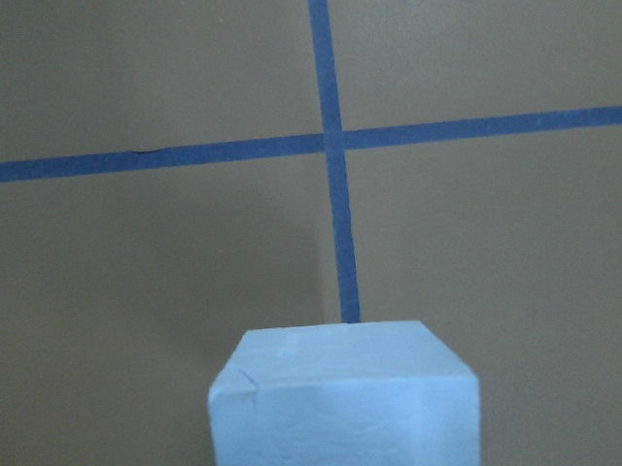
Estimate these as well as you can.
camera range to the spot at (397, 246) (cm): 23.4
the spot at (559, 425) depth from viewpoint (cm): 23.7
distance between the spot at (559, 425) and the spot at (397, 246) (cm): 12.8
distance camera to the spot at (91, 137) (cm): 22.8
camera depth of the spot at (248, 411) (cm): 10.5
